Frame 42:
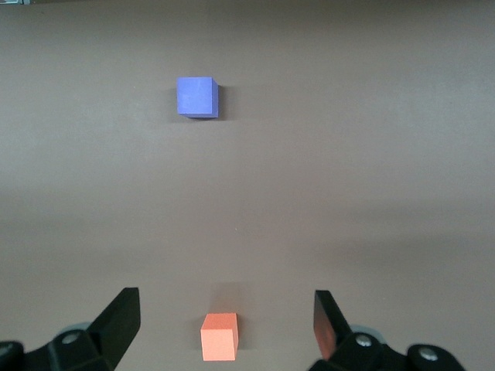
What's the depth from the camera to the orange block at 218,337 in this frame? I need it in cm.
55.6

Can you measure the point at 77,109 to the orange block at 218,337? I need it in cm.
51.3

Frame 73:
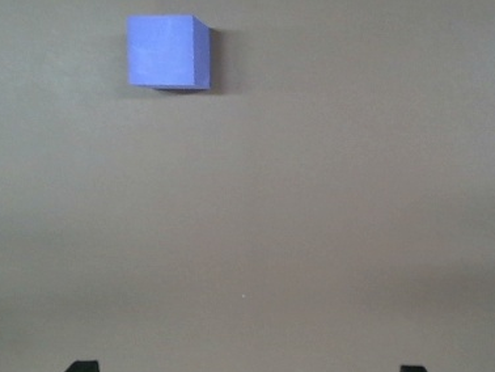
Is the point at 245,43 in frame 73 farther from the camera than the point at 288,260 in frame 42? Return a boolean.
False

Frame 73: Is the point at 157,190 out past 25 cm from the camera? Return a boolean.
True

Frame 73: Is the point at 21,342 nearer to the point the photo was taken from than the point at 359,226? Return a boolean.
False

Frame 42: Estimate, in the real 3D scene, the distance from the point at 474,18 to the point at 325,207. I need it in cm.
41.3

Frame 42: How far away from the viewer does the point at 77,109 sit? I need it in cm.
58.0

